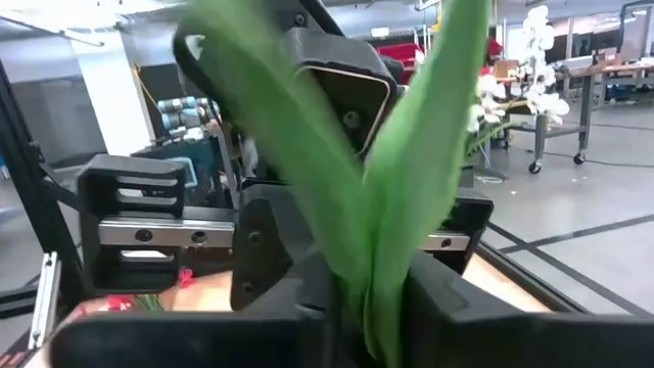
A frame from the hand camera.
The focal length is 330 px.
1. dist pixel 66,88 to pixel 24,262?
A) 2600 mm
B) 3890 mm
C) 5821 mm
A) 2600 mm
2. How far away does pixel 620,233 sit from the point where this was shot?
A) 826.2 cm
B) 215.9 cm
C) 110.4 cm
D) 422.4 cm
B) 215.9 cm
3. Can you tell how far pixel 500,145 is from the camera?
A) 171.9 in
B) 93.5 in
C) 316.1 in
A) 171.9 in
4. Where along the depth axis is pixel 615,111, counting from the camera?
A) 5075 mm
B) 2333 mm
A) 5075 mm
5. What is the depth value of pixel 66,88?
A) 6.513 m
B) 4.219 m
B) 4.219 m
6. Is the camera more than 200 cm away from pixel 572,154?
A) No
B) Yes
B) Yes
